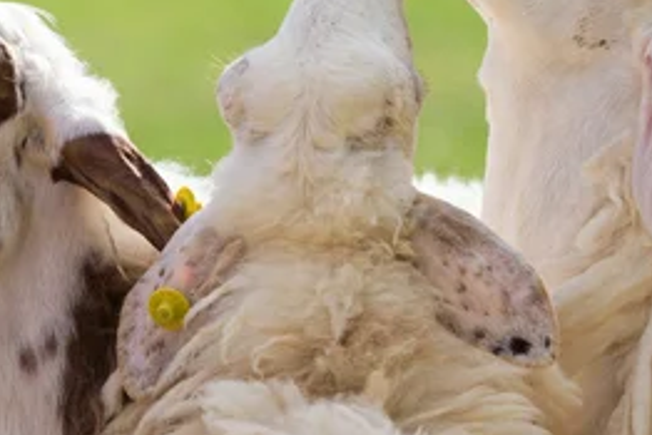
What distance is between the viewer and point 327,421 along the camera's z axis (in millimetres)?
6756

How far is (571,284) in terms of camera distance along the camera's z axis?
777 cm

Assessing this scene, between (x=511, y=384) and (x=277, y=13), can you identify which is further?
(x=277, y=13)

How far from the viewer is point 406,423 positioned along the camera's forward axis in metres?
6.94

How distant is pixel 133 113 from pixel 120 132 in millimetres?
14333

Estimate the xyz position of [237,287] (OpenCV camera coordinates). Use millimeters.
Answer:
(-118, 93, 6979)

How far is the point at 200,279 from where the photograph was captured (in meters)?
6.99

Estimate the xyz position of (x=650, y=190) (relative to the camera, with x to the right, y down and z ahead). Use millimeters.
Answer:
(456, -38, 7345)

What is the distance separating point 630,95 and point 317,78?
1.12 meters

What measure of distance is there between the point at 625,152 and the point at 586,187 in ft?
0.32

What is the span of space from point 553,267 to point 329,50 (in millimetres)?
995

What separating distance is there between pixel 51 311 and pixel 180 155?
1144 cm

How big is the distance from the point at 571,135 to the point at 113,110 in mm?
898

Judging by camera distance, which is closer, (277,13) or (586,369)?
(586,369)

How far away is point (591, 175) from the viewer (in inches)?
311

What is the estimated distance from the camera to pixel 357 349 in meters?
6.96

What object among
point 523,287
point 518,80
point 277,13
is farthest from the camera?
point 277,13

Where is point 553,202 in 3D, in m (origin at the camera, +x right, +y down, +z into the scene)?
(0.35, -0.02, 7.99)

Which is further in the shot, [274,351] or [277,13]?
[277,13]

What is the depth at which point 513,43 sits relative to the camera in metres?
8.12

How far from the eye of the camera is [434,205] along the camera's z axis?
703cm

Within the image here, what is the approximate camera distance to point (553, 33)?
26.2 feet

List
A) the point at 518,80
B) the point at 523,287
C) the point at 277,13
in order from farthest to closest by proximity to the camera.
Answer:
the point at 277,13, the point at 518,80, the point at 523,287
